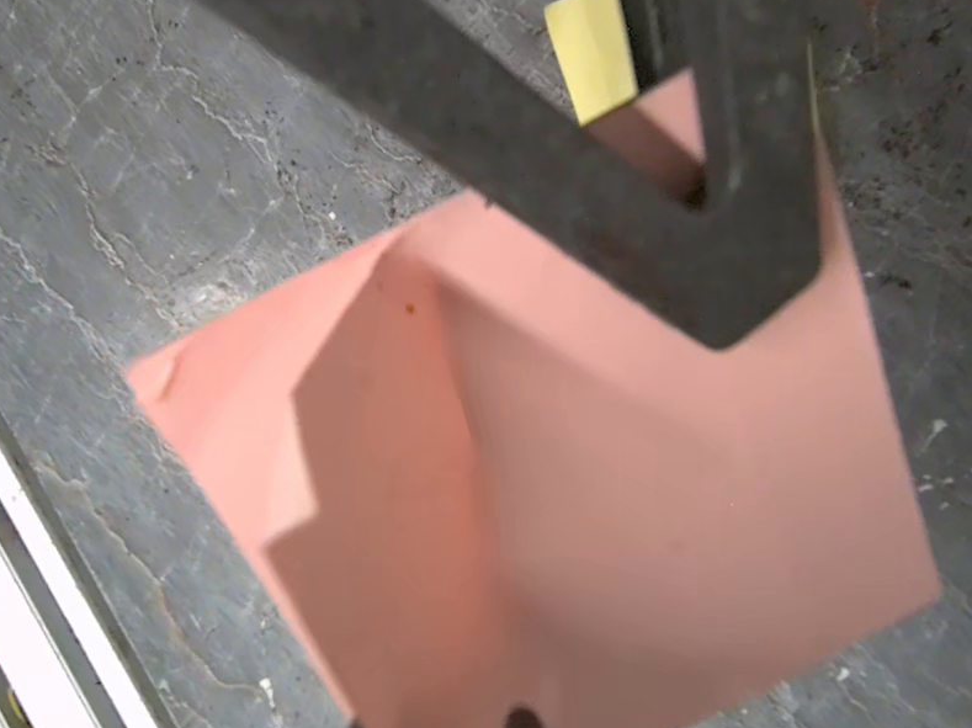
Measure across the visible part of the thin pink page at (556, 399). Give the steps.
True size ≈ 7.1 cm
Edges: (437, 207), (744, 700)
Apparent size = sqrt((744 - 437)^2 + (700 - 207)^2) = 581 px
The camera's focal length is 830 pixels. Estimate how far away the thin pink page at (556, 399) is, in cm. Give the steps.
Distance = focal length * true size / apparent size = 830 * 7.1 / 581 = 10.1 cm
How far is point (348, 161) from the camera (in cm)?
26.7
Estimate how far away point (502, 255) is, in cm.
8.7
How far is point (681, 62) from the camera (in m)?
0.087
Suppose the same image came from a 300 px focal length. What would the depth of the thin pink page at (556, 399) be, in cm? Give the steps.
Distance = focal length * true size / apparent size = 300 * 7.1 / 581 = 3.7 cm
